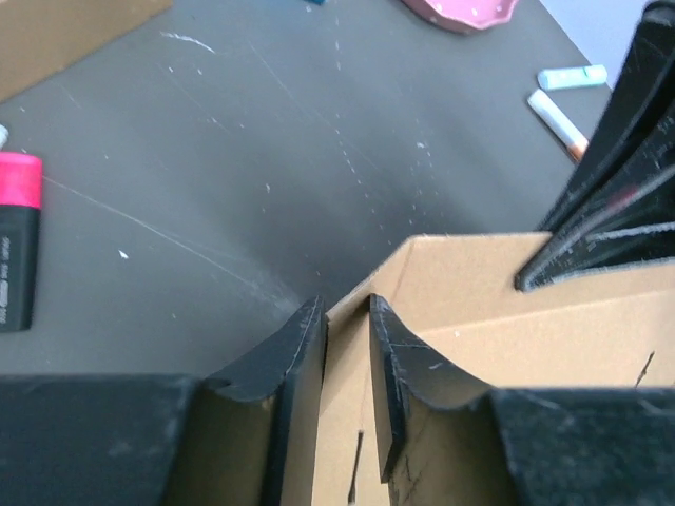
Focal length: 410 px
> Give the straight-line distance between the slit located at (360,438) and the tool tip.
I estimate 11.2 centimetres.
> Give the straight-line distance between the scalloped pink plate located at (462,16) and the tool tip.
I estimate 43.3 centimetres.
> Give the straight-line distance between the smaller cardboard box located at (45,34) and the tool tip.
I estimate 26.3 centimetres.
